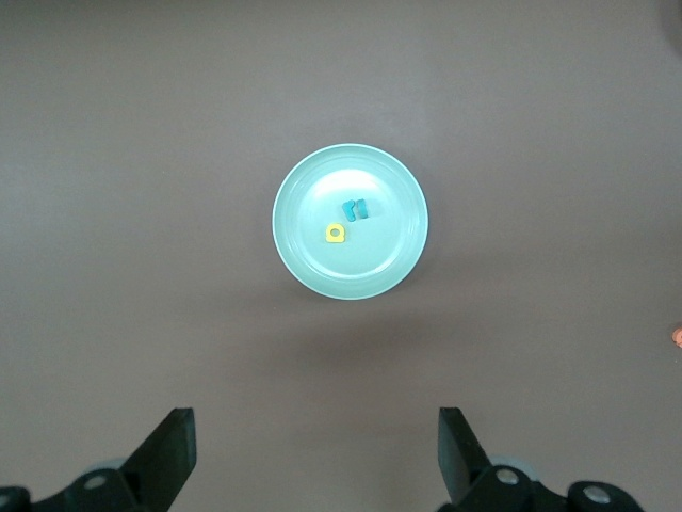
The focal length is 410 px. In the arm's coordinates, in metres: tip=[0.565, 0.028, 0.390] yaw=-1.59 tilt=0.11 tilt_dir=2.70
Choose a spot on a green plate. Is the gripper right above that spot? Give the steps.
Green plate: pixel (379, 250)
Going straight down, the gripper lands at: (349, 252)
Offset right in the image ≈ 0.040 m
Offset up in the image ≈ 0.003 m
Image right, in the arm's axes = (cos(yaw), sin(yaw)) = (cos(-1.59), sin(-1.59)) = (-0.019, -1.000)
Image up, in the arm's axes = (-sin(yaw), cos(yaw)) = (1.000, -0.019)
Move = offset right × image right + offset up × image up = 0.040 × (-0.019, -1.000) + 0.003 × (1.000, -0.019) = (0.002, -0.040) m
Goal = tip + move = (0.565, 0.028) + (0.002, -0.040) = (0.567, -0.012) m
Distance to move = √(0.002² + (-0.040)²) = 0.040 m
Lined up (within 0.02 m)? 0.040 ≥ 0.02, so no
